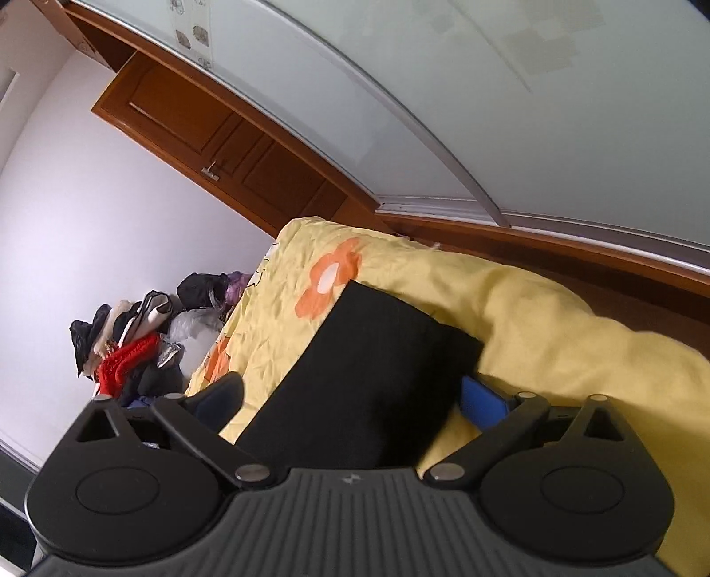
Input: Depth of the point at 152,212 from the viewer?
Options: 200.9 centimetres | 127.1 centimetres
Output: 200.9 centimetres
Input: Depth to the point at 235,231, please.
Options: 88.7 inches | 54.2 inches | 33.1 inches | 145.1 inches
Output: 88.7 inches
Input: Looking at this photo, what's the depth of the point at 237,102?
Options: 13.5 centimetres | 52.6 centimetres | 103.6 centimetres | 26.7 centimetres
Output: 103.6 centimetres
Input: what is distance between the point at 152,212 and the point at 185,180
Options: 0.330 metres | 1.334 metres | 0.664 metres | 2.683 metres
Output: 0.330 metres
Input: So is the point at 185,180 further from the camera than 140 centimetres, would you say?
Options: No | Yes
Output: Yes
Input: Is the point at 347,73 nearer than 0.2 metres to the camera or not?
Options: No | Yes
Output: No
